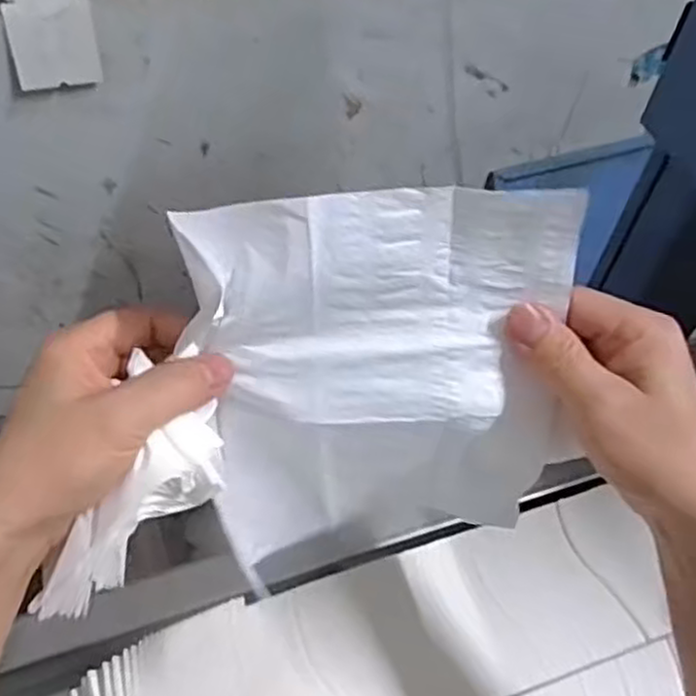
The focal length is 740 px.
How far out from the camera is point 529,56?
1194 mm

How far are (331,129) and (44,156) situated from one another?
1.390 ft

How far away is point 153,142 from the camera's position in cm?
108.5

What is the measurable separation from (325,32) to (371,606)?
816 millimetres

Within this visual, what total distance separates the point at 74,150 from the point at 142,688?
0.810 metres

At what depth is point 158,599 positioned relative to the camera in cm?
52.1

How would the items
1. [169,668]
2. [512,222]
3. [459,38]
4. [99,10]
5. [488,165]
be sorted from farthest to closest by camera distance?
1. [488,165]
2. [459,38]
3. [99,10]
4. [169,668]
5. [512,222]

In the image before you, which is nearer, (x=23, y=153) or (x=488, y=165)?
(x=23, y=153)

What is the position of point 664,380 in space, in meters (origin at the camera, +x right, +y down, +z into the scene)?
(0.137, 0.014, 0.322)

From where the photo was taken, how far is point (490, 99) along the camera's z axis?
121.8 centimetres

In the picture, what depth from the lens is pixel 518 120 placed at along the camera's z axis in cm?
128.8

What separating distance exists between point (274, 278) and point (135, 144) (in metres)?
0.843

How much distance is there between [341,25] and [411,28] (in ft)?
0.349

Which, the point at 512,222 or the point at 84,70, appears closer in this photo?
the point at 512,222

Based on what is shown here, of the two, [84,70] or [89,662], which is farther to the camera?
[84,70]

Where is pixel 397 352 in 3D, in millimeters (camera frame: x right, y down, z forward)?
(23, 2, 353)

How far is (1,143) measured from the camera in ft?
3.292

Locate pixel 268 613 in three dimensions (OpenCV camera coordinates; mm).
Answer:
(-54, 182, 509)

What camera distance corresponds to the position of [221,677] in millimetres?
486

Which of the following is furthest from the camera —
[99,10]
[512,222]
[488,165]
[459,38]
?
[488,165]

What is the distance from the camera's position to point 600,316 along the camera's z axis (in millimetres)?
343

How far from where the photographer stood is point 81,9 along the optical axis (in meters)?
0.891

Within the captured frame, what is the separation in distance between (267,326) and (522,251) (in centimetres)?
12.0
